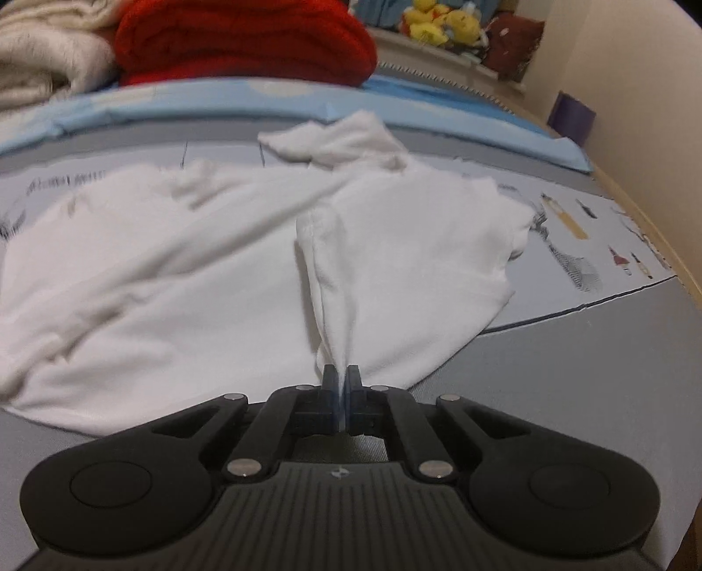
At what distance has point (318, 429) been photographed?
103 mm

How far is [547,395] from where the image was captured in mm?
228

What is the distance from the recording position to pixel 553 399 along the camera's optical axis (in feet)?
0.742

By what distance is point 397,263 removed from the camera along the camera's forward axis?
246mm

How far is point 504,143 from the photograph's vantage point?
66.8cm

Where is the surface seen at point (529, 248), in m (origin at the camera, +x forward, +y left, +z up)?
(0.374, -0.243, 0.057)

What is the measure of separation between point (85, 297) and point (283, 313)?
13.5 cm

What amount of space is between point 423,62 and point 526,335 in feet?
4.204

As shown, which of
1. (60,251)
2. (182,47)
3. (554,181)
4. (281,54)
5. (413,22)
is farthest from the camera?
(413,22)

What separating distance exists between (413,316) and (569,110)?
152.5 centimetres

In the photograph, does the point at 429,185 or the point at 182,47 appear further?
the point at 182,47

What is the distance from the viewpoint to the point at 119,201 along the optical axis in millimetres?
235

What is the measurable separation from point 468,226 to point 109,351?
0.305 metres

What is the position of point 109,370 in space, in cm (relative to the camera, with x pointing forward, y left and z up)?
(14.8, 13.1, -4.3)

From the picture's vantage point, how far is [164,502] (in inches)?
1.77

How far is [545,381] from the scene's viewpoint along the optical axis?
23.8 cm

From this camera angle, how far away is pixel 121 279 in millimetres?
182

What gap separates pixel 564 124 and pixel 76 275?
5.523 ft

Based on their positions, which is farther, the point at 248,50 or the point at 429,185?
the point at 248,50

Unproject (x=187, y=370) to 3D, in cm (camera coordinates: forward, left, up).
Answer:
(16.6, 8.6, -4.3)

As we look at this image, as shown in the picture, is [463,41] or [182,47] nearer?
[182,47]

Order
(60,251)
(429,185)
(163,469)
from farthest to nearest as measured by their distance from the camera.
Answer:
1. (429,185)
2. (60,251)
3. (163,469)

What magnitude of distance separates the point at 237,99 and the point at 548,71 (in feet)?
4.872
